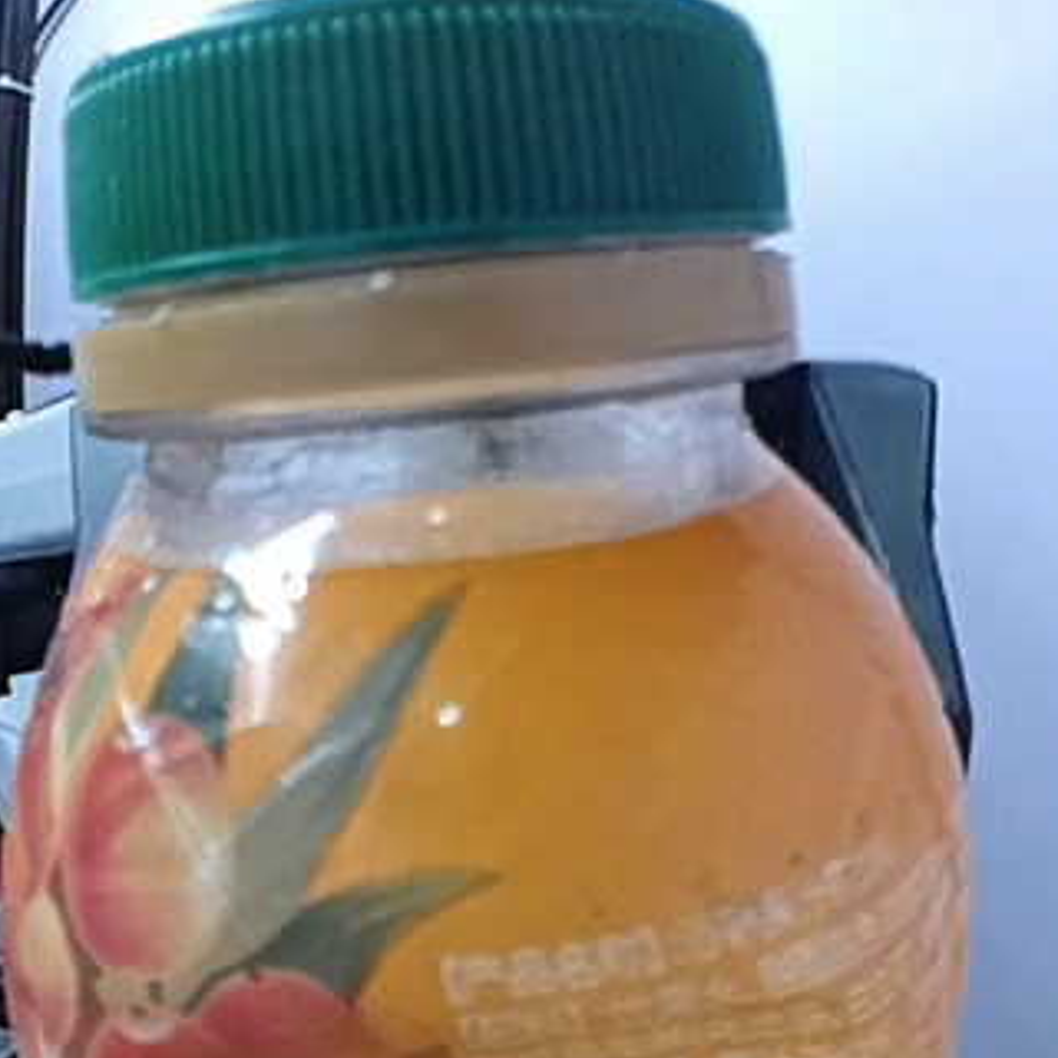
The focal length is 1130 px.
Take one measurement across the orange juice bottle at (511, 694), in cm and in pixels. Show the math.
Actual size ~ 5.2 cm
Opposite edges: (44, 694), (934, 694)
Size in the image = 934 - 44 = 890 px
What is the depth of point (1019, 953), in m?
0.547
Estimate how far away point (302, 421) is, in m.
0.056
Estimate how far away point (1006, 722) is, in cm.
53.0
